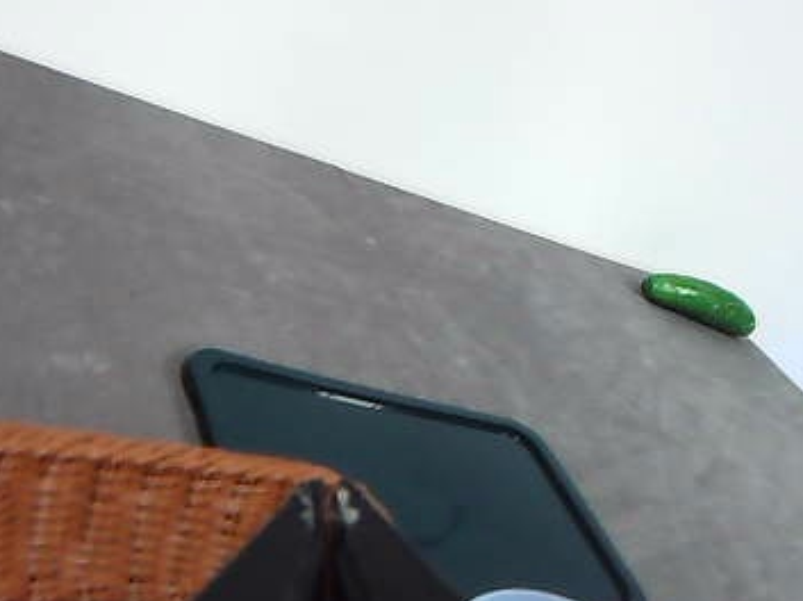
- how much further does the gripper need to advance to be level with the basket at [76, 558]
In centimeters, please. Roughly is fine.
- 21 cm or so.
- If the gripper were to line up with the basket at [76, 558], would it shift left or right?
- Pretty sure it's left.
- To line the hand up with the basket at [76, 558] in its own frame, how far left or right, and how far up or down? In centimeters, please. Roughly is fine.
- Move 9 cm to the left and 15 cm down.
